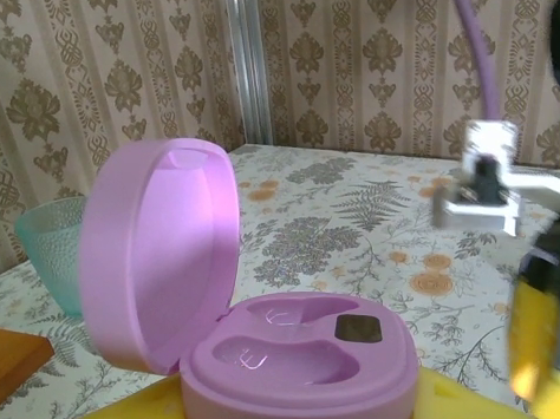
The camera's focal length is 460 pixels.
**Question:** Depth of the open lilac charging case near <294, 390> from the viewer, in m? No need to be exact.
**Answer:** 0.06 metres

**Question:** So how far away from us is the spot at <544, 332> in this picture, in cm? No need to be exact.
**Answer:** 22 centimetres

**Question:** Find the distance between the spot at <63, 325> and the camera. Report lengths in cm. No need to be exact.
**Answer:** 43 centimetres

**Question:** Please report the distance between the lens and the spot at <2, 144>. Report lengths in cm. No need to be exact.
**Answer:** 54 centimetres

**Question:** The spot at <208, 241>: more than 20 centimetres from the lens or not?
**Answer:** No

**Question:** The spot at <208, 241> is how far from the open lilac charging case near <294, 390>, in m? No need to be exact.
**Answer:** 0.05 metres

